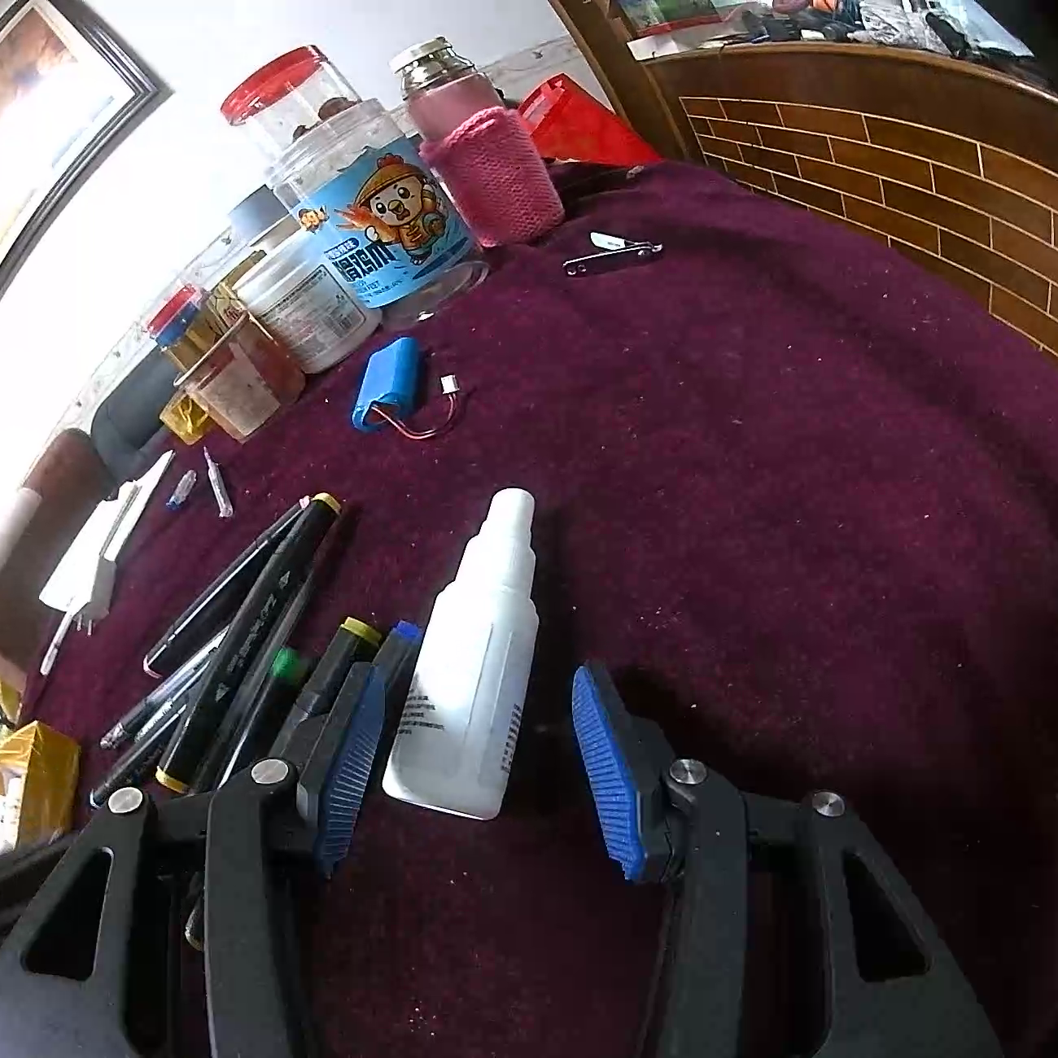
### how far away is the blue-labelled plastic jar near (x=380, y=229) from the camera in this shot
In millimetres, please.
275 millimetres.

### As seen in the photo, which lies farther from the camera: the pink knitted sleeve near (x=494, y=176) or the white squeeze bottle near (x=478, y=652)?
The pink knitted sleeve.

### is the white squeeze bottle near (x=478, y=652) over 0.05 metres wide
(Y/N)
N.

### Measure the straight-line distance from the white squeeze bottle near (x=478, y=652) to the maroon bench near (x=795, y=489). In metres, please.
0.105 metres.

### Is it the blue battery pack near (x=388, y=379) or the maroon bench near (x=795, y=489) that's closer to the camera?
The maroon bench.

